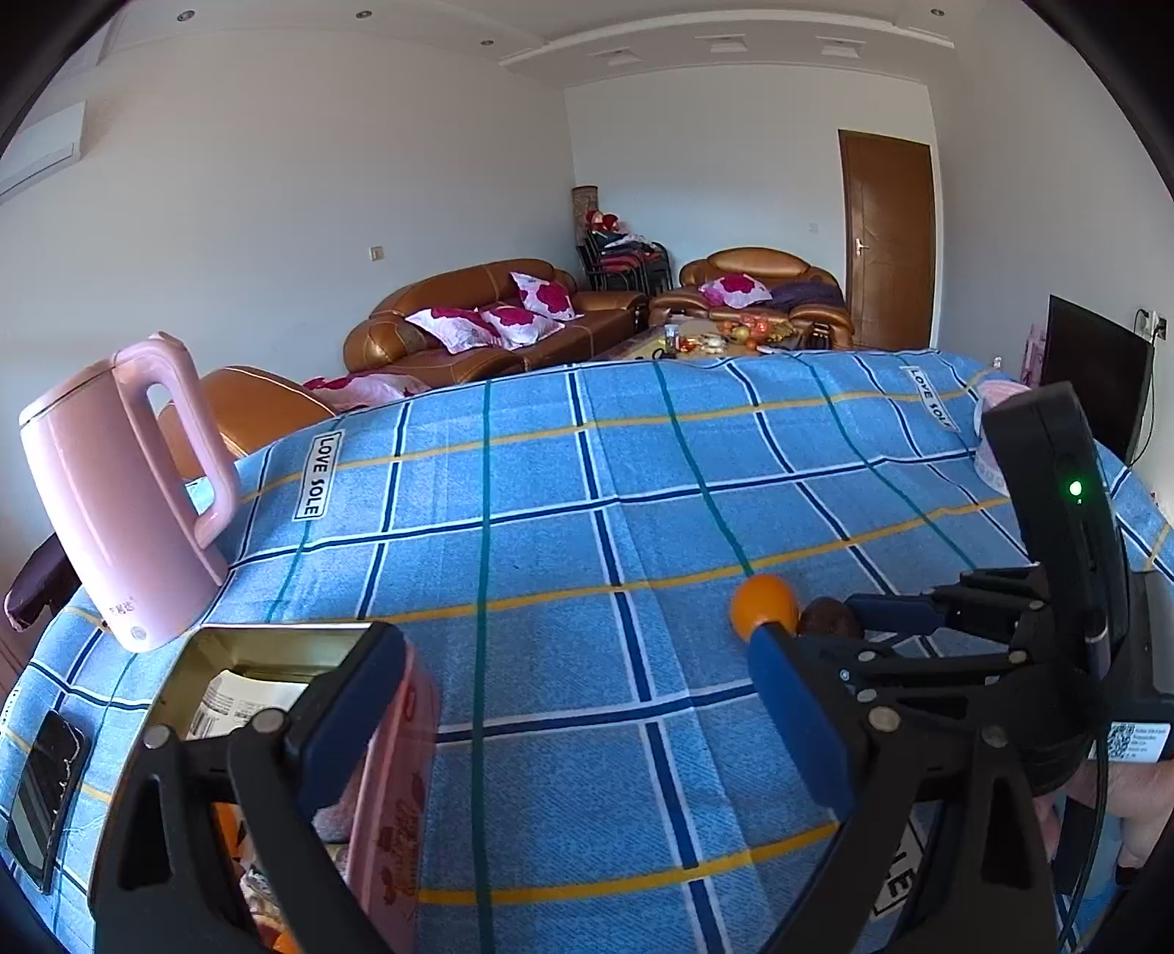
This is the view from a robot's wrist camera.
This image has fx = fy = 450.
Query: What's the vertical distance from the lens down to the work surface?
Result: The camera is at 18.3 cm.
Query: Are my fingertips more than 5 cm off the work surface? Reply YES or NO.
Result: YES
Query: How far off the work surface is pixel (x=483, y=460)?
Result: Its height is 2.0 cm.
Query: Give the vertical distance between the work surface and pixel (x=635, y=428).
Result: Its height is 2.4 cm.
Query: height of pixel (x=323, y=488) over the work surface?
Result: It's 2.1 cm up.
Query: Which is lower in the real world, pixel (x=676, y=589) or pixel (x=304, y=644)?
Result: Pixel (x=676, y=589) is lower.
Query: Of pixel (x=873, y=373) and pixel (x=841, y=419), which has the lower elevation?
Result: Pixel (x=841, y=419) is lower.
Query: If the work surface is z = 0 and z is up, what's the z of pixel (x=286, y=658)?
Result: Its height is 1.7 cm.
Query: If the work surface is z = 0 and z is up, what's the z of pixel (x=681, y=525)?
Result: Its height is 0.0 cm.
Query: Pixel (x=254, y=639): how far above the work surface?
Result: Its height is 3.3 cm.
